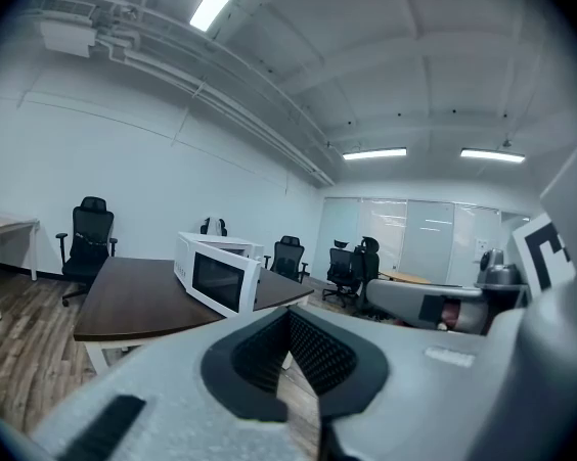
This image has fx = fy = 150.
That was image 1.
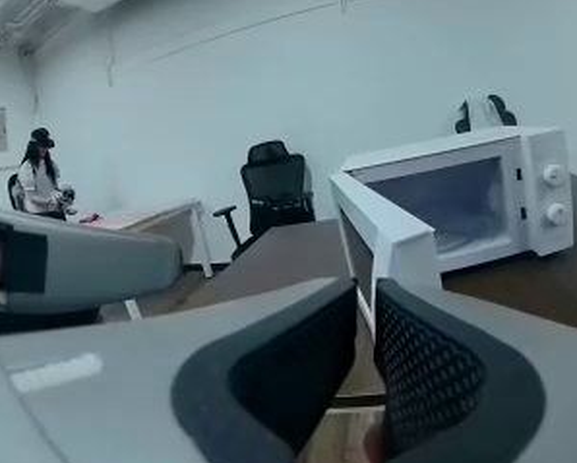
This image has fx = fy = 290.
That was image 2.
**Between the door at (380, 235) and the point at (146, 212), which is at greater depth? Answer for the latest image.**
The point at (146, 212)

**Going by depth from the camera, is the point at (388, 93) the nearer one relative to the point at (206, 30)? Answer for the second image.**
Yes

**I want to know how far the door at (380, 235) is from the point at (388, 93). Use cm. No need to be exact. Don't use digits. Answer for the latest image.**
Two hundred twelve centimetres

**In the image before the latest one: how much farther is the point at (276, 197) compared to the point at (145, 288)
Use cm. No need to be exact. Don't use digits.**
Two hundred eighty-nine centimetres

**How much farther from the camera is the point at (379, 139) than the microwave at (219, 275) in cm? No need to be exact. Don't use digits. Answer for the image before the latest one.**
Two hundred forty-six centimetres

